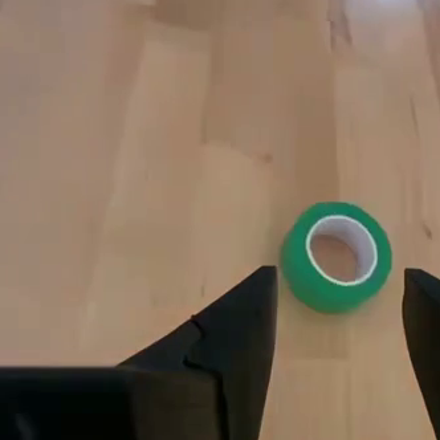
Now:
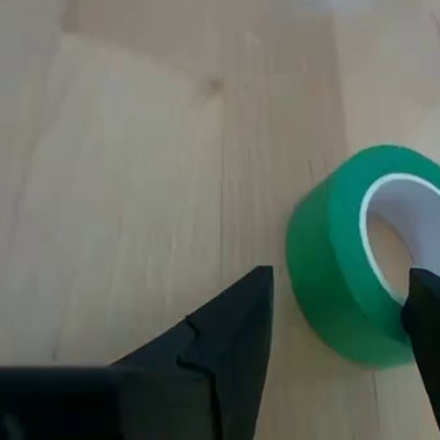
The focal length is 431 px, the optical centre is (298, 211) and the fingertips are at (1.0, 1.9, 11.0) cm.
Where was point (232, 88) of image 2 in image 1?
[277, 159]
